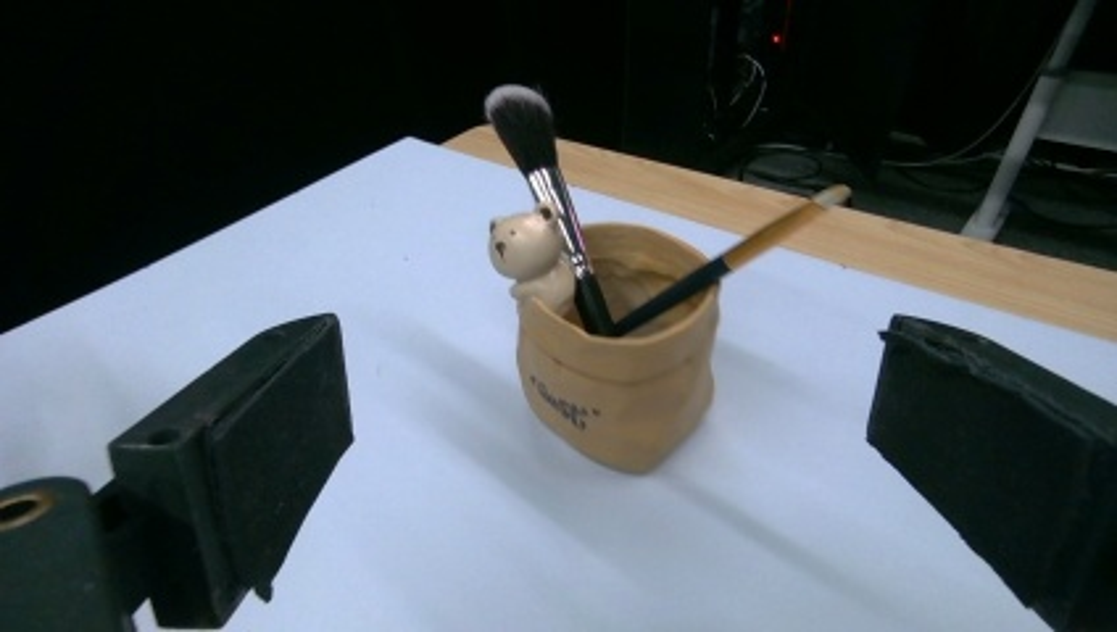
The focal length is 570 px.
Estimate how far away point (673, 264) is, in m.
0.233
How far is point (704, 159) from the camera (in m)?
1.647
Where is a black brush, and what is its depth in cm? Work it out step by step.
Pixel: (517, 109)
Endpoints: (506, 86), (600, 286)
Span in pixels = √((600 − 506)² + (286 − 86)²) = 221 px
Physical span ≈ 8.6 cm
Depth = focal length × physical span / span in pixels = 570 × 8.6 / 221 = 22.2 cm
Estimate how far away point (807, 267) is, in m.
0.329
